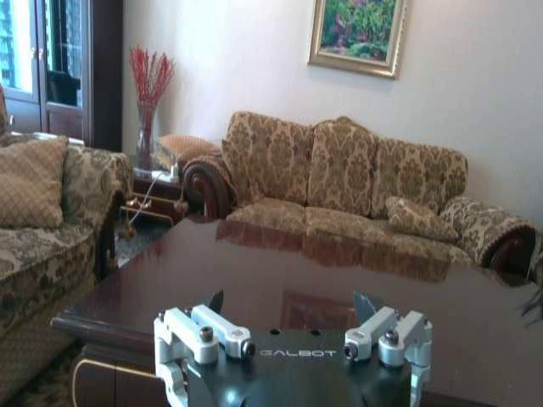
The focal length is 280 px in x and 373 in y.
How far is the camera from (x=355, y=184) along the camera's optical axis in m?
2.288

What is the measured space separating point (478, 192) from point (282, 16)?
2.162 metres

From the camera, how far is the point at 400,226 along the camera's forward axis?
6.229ft

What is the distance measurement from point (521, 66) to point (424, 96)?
0.805 m

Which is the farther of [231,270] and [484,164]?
[484,164]

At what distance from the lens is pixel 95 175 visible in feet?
4.296

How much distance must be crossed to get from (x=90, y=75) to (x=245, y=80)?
1.301 metres

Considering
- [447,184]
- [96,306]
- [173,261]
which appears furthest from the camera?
[447,184]

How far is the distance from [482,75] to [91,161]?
300.3cm

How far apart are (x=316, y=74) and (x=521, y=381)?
2.247 meters

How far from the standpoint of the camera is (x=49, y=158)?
124.5 centimetres

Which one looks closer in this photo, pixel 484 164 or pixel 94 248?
pixel 94 248

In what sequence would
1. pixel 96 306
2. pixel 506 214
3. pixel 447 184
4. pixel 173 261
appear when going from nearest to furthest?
1. pixel 96 306
2. pixel 173 261
3. pixel 506 214
4. pixel 447 184

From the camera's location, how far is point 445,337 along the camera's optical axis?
0.772 m

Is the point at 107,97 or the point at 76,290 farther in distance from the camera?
the point at 107,97

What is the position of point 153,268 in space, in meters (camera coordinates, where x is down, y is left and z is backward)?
(0.149, 0.383, -0.861)

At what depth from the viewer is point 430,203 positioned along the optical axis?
223.0 cm

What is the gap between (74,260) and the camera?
1.125 metres

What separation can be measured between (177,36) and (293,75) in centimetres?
113.1

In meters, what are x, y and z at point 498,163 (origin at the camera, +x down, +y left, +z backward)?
(-0.284, -2.021, -2.477)

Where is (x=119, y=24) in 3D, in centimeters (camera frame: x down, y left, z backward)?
(-125.7, 144.5, -253.6)

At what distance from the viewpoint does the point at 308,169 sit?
2335 mm

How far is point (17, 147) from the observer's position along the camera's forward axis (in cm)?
124.6
